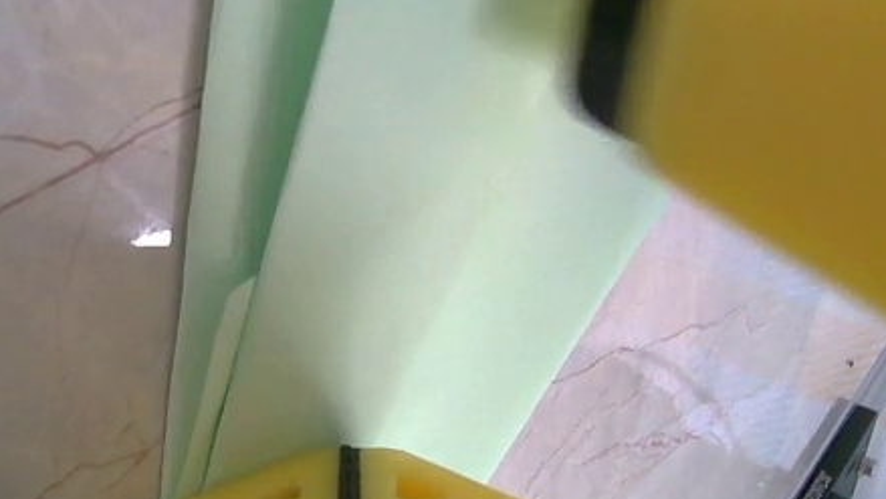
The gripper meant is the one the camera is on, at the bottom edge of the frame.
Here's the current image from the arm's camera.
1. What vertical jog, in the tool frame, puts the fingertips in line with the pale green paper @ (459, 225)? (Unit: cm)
up 2.6 cm
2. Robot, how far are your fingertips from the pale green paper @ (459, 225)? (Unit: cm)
around 3.4 cm
